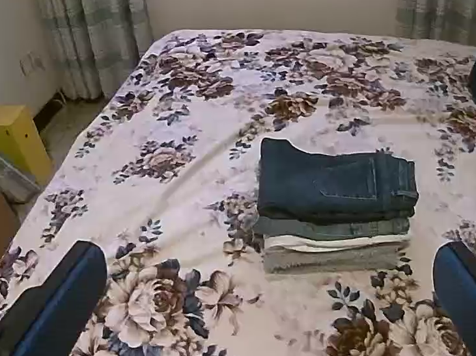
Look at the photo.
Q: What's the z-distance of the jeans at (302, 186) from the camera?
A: 87.0 cm
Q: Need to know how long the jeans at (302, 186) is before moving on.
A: 35.4 cm
